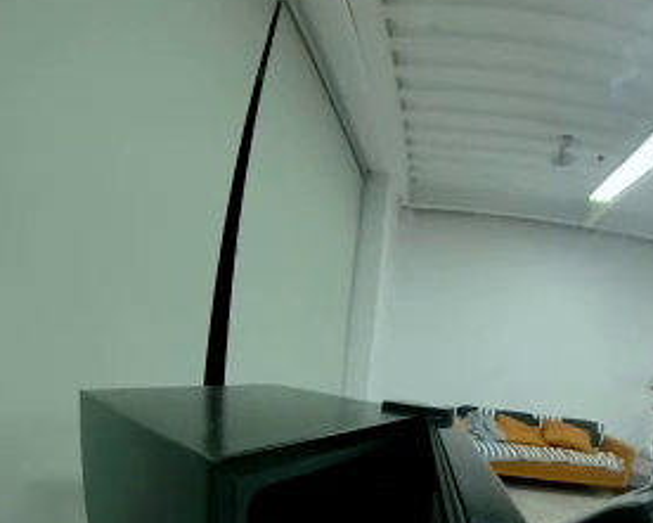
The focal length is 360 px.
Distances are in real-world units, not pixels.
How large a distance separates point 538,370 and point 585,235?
5.420 feet

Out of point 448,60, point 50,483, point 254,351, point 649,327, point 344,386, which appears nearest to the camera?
point 50,483

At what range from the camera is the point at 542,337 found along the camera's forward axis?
3439 millimetres

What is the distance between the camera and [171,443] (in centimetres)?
24.7

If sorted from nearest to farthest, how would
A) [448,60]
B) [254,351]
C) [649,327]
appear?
[254,351] < [448,60] < [649,327]

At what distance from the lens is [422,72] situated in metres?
2.376

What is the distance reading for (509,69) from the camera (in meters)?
2.149

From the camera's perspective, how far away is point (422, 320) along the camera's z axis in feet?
12.562

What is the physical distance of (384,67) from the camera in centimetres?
227.1

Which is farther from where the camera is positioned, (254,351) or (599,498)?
(599,498)

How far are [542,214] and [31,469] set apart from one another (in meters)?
4.385

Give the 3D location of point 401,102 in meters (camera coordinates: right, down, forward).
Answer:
(0.534, -1.214, 2.741)

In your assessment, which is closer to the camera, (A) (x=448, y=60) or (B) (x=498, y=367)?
(A) (x=448, y=60)

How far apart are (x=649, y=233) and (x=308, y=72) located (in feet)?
12.906

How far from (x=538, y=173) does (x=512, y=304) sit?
137.2cm

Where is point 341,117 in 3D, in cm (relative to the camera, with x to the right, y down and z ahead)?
(9.3, -96.8, 246.6)

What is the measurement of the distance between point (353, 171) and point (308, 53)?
1.122 m

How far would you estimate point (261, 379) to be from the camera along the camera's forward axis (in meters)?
1.444

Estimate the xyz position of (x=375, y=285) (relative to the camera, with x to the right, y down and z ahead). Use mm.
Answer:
(394, 185, 2949)

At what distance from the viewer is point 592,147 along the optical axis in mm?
2605

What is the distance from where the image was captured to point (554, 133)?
2610 mm

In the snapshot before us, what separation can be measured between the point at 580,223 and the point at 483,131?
1.719 meters

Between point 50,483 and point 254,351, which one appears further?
point 254,351
